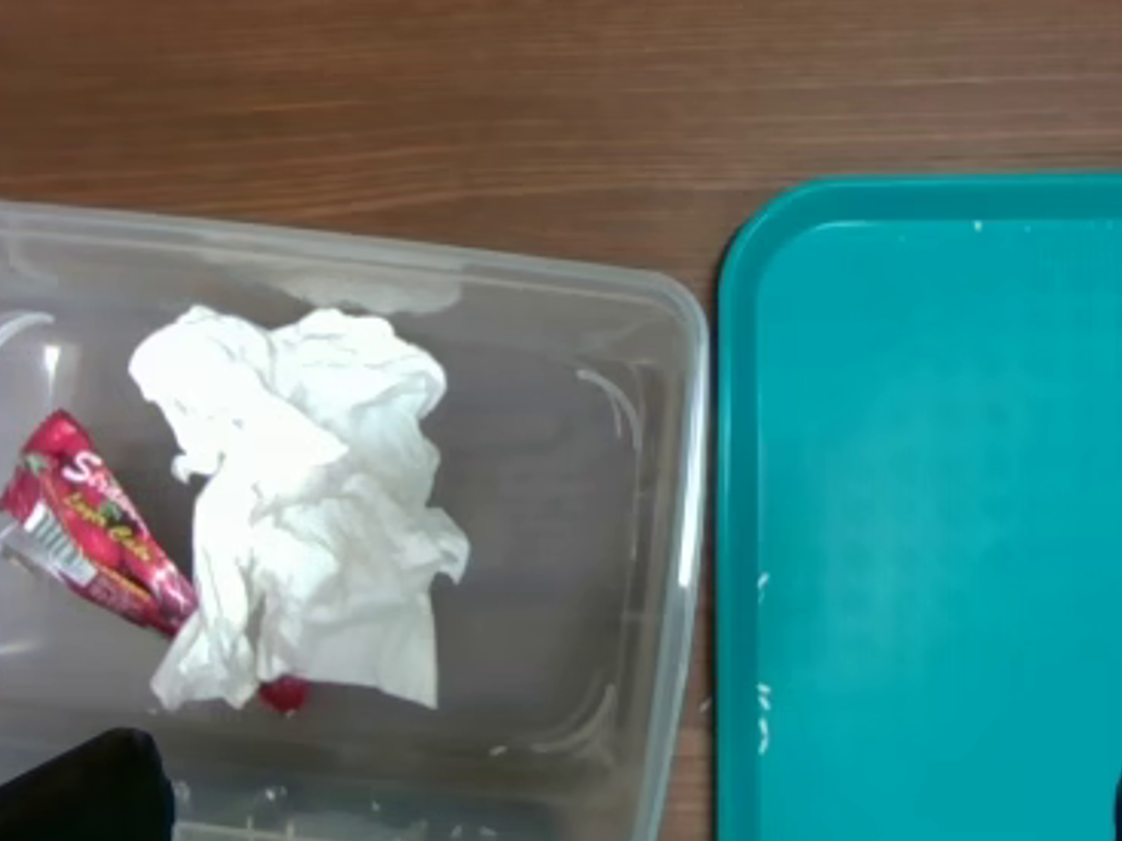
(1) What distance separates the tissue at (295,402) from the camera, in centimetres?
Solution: 35.1 cm
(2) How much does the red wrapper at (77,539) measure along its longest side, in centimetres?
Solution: 7.5 cm
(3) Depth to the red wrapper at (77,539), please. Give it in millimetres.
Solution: 353 mm
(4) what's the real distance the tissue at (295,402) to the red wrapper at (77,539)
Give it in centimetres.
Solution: 9.3 cm
